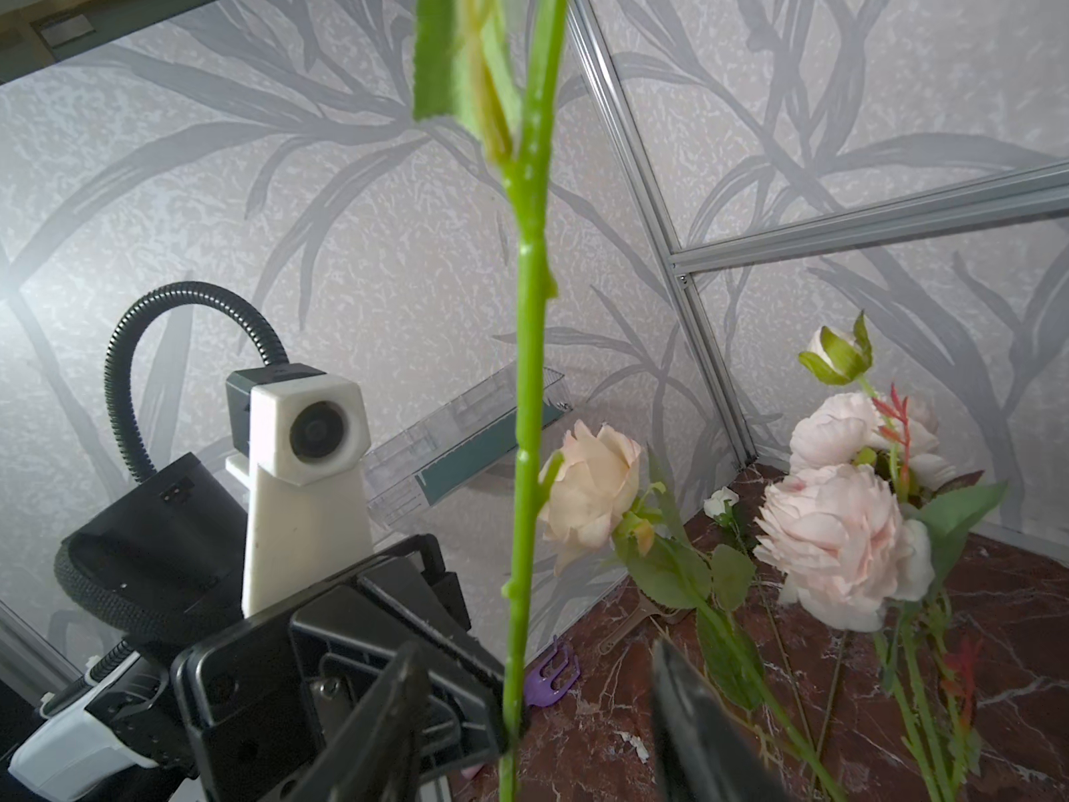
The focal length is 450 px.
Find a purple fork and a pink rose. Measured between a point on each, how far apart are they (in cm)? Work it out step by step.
Purple fork: pixel (545, 692), depth: about 67.1 cm
Pink rose: pixel (852, 555), depth: about 19.7 cm
Gap across the image: about 35.9 cm
Depth gap = 67.1 - 19.7 = 47.4 cm
Straight-line distance = sqrt(gap across the image^2 + depth gap^2) = sqrt(35.9^2 + 47.4^2) = 59.5 cm
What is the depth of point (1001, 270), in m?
0.44
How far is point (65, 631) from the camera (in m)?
0.57
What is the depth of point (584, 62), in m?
0.70
